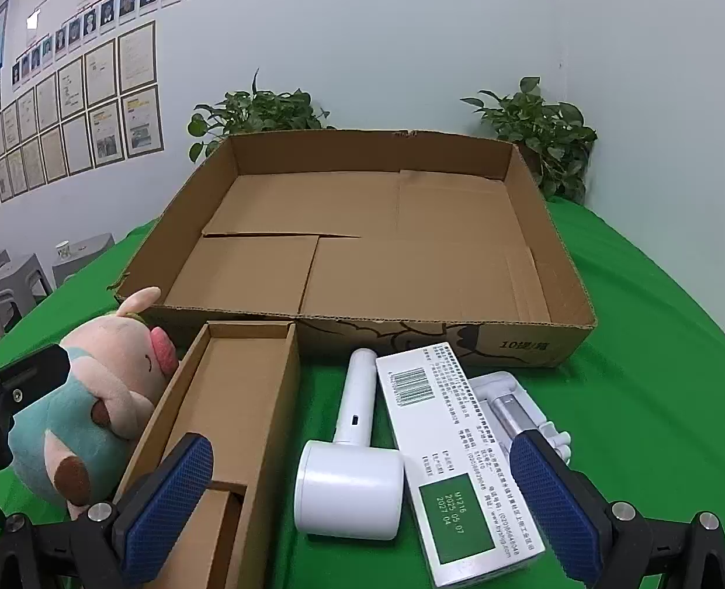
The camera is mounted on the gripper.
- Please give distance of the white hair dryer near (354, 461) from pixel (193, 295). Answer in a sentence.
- Going straight from the white hair dryer near (354, 461) to pixel (193, 295) covers 11.9 inches.
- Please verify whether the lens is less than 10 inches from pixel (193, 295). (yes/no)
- No.
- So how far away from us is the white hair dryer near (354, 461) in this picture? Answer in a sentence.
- The distance between the lens and the white hair dryer near (354, 461) is 7.8 inches.
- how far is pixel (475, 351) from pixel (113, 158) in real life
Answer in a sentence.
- The real-world distance between pixel (113, 158) and pixel (475, 351) is approximately 85.9 inches.
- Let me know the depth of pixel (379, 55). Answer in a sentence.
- The estimated depth of pixel (379, 55) from the camera is 48.7 inches.
